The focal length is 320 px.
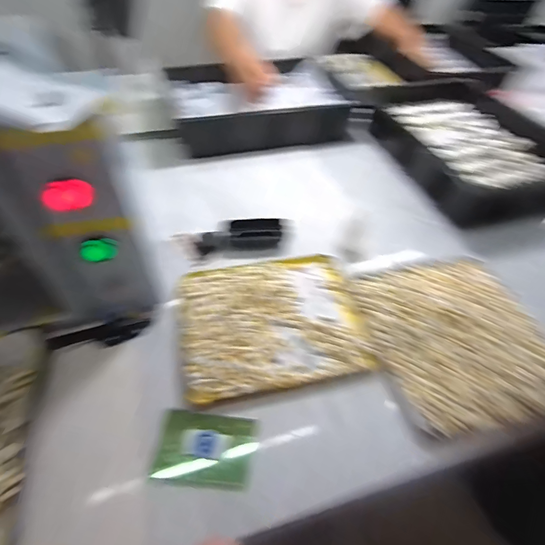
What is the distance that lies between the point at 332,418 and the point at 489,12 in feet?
7.891

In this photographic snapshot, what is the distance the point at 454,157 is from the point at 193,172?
1.772ft

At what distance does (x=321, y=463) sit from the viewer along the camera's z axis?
33.8 cm

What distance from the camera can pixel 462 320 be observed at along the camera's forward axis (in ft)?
1.450

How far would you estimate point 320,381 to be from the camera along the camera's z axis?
393 mm

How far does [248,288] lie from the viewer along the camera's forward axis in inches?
17.90

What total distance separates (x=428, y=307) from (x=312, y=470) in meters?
0.264

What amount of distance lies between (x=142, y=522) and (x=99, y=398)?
0.465 ft

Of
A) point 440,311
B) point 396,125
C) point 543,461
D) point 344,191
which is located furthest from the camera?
point 543,461

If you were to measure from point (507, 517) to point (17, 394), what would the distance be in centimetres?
142.6

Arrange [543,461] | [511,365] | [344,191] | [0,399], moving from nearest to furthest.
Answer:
[0,399], [511,365], [344,191], [543,461]

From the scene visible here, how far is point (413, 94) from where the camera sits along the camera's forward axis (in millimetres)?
830

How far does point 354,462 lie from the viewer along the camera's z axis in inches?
13.29

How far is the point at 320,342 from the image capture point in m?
0.427

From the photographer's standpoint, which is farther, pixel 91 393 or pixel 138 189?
pixel 138 189

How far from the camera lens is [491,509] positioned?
1.098 meters

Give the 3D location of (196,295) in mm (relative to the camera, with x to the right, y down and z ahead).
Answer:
(-108, 32, 463)

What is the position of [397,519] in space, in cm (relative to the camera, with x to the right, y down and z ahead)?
(42.4, 84.0, 110.5)

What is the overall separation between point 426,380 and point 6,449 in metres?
0.468

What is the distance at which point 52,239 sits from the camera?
0.331 meters

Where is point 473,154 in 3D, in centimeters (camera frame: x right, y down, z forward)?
(40.9, -24.1, 66.1)

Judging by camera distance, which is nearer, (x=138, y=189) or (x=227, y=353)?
(x=227, y=353)
